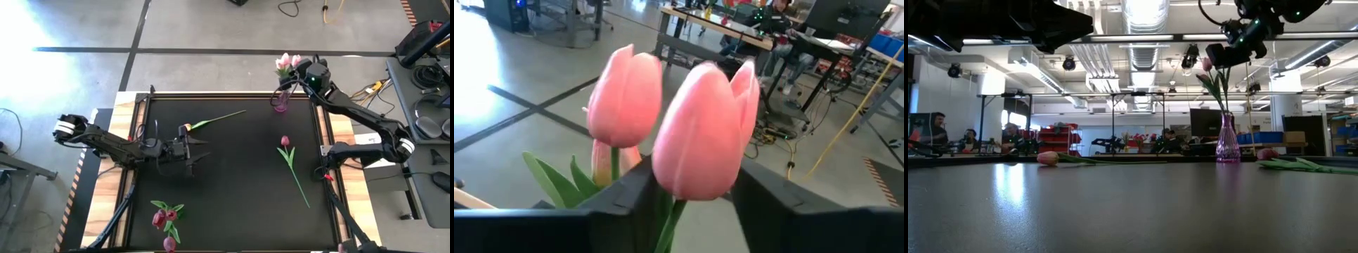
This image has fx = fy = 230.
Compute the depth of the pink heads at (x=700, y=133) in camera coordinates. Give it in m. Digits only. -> 0.07
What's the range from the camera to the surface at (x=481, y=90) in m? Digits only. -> 1.81
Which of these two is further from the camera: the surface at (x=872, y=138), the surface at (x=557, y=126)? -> surface at (x=872, y=138)
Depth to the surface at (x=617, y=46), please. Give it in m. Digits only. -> 3.34
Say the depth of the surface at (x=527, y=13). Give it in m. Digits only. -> 2.84
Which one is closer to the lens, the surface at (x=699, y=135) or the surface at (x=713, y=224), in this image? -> surface at (x=699, y=135)
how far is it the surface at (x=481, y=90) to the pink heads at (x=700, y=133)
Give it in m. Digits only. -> 2.37
